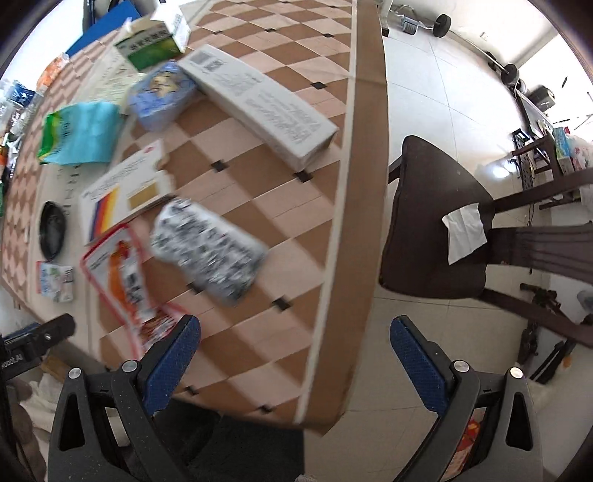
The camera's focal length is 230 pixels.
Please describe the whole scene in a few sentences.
A table with a brown and beige checked pattern holds a scatter of small boxes, packets and a round black object. Beside it, a dark chair with a white tissue on its seat stands on a pale tiled floor. A barbell and other items can be seen further back in the room, and the open gripper is at the bottom of the view.

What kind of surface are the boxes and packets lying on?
They are on a table with a brown and beige checked pattern.

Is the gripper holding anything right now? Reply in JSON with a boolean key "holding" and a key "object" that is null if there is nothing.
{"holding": false, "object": null}

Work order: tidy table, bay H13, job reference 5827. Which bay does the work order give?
Bay H13

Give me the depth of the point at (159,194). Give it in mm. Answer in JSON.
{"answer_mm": 189}

